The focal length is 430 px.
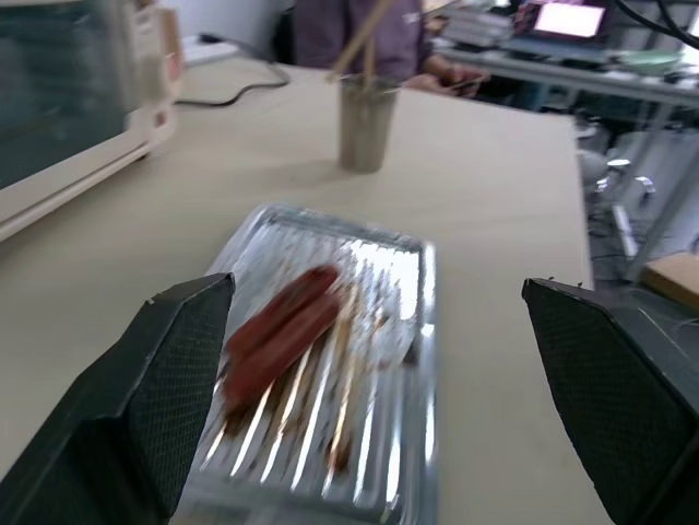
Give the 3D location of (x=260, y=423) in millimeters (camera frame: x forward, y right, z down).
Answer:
(190, -39, 70)

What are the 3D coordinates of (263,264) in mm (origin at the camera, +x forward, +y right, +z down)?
(287, -56, -1)

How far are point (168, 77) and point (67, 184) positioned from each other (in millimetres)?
162

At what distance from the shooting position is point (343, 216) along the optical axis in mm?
360

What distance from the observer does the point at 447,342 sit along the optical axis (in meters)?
0.246

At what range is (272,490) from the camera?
0.164m

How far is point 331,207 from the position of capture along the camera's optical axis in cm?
37.2

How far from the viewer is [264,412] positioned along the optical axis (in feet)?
0.641

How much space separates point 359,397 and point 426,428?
0.034 metres

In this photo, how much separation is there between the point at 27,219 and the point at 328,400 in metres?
0.225

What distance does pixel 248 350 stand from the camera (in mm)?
217

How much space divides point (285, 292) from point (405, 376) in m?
0.084

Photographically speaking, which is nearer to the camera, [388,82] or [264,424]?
[264,424]

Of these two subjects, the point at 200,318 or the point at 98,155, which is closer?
the point at 200,318

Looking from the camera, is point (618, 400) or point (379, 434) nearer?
point (618, 400)

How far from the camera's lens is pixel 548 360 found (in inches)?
3.61

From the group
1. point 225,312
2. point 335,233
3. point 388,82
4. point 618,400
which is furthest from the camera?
point 388,82

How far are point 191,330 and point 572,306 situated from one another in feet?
0.235

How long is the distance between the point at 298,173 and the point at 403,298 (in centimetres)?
20.9

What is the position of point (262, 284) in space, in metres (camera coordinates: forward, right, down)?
(0.270, -0.053, 0.012)

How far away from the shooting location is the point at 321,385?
21.2cm

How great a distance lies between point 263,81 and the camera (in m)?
0.710

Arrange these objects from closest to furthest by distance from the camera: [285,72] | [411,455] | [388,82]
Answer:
1. [411,455]
2. [388,82]
3. [285,72]
